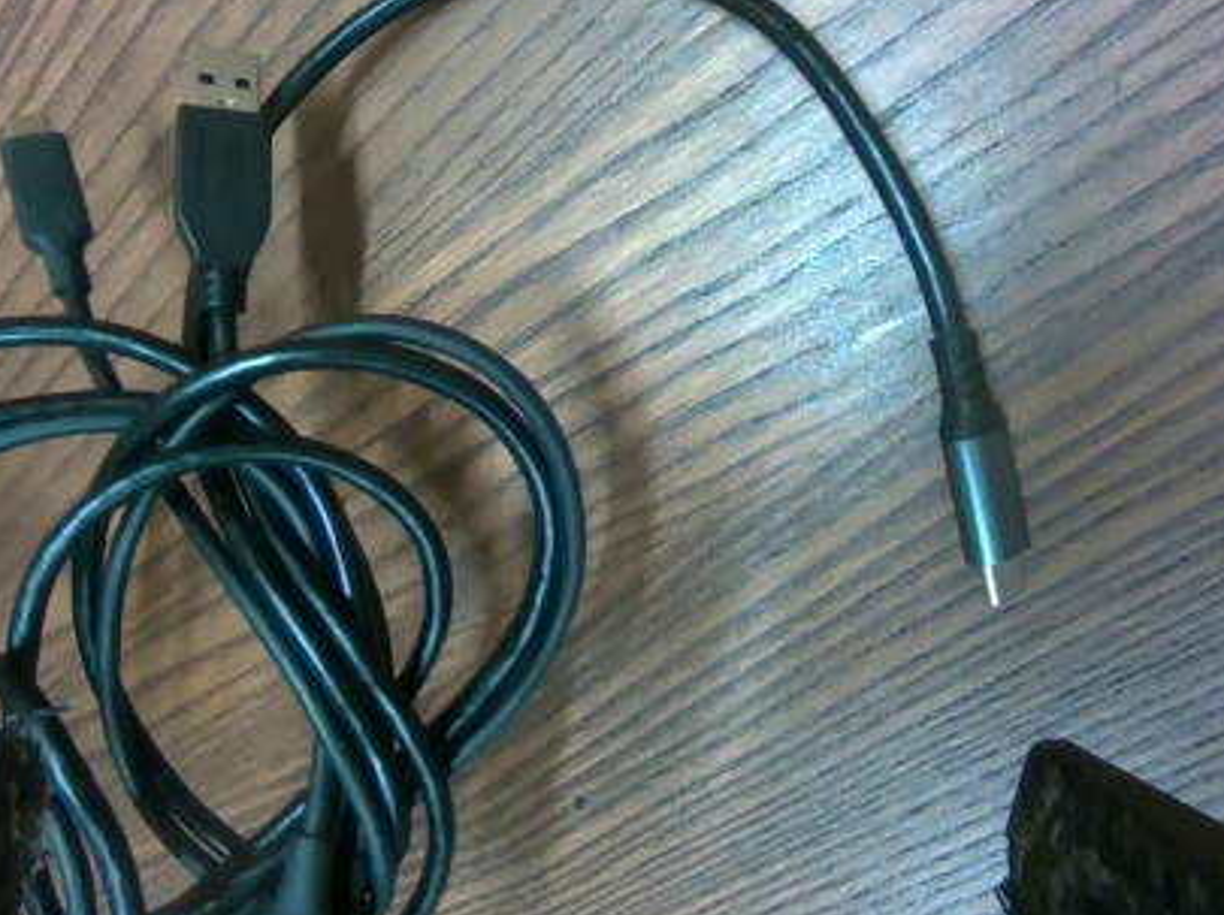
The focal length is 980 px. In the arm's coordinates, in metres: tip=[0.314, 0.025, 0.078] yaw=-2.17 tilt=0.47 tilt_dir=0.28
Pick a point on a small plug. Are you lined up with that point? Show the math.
Small plug: pixel (34, 149)
Spot straight below the gripper: (721, 557)
Error right in the image ≈ -0.122 m
Error up in the image ≈ 0.074 m
Image right, in the arm's axes = (cos(yaw), sin(yaw)) = (cos(-2.17), sin(-2.17)) = (-0.564, -0.826)
Image up, in the arm's axes = (-sin(yaw), cos(yaw)) = (0.826, -0.564)
Move = error right * image right + error up * image up = -0.122 * (-0.564, -0.826) + 0.074 * (0.826, -0.564) = (0.130, 0.059) m
Target = tip + move = (0.314, 0.025) + (0.130, 0.059) = (0.444, 0.084) m
Length of the move = sqrt(0.130^2 + 0.059^2) = 0.143 m
Lined up (within 0.02 m)? 0.143 >= 0.02, so no
